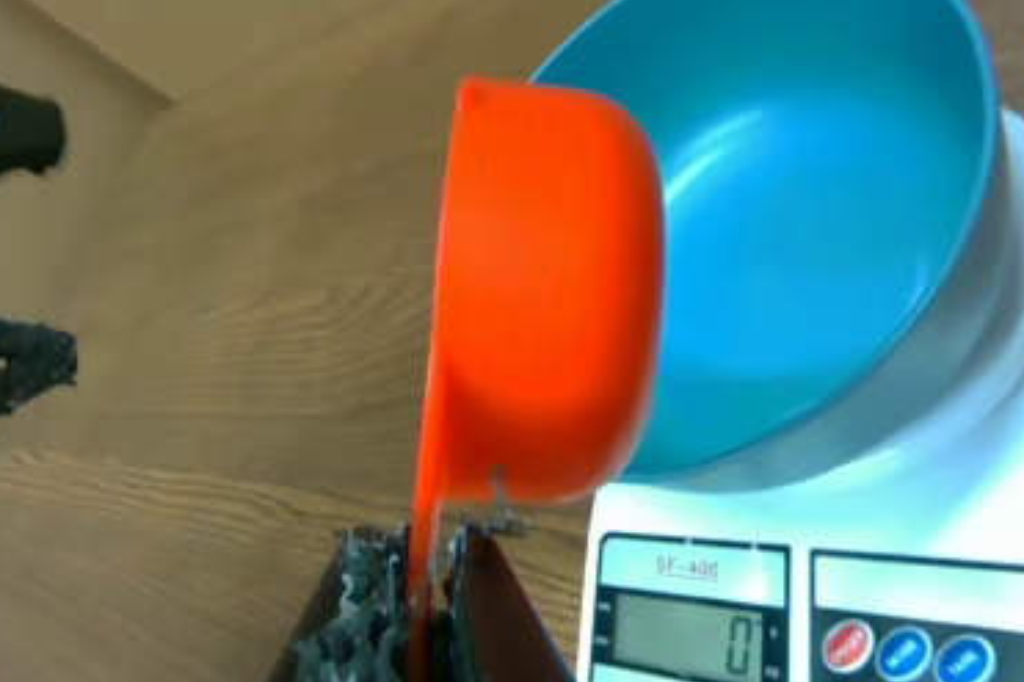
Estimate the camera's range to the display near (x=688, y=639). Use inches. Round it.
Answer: 11 inches
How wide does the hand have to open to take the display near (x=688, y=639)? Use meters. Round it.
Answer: 0.02 meters
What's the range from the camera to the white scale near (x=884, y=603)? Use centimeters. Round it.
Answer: 24 centimeters
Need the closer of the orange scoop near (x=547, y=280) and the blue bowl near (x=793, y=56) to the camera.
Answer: The orange scoop
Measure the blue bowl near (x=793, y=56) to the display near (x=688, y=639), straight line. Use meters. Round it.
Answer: 0.19 meters
